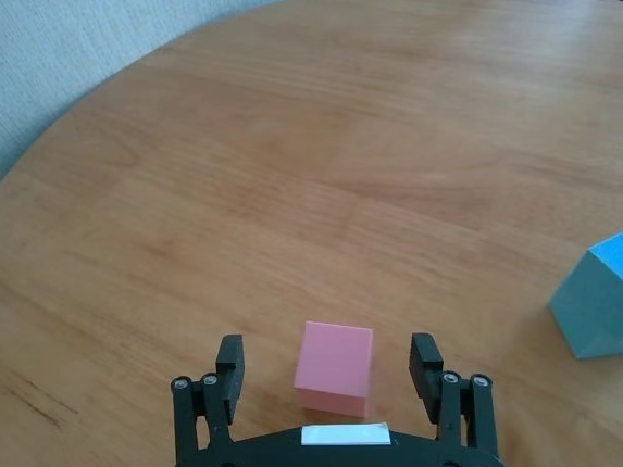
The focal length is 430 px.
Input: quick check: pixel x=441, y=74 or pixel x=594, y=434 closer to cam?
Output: pixel x=594, y=434
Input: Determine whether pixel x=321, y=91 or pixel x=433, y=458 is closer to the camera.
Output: pixel x=433, y=458
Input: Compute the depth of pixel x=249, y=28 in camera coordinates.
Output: 42.5 cm
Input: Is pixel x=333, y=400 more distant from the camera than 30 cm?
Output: no
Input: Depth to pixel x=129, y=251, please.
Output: 26.8 cm
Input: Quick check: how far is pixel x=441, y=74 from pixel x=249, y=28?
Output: 20.2 cm
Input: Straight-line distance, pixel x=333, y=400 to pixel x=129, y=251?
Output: 16.4 cm
